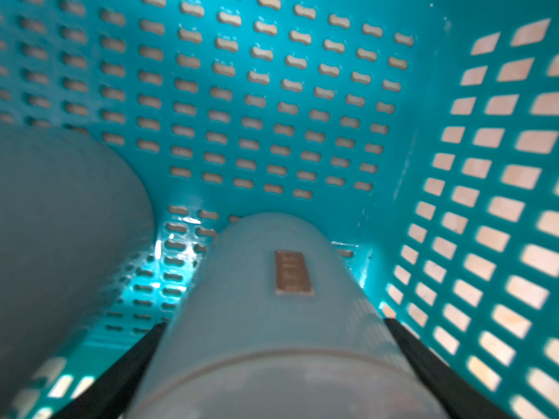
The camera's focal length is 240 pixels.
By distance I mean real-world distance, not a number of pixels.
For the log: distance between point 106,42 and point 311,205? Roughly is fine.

11 cm

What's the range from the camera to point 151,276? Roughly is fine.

13 cm

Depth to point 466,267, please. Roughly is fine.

10 cm

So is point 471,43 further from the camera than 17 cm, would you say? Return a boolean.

false

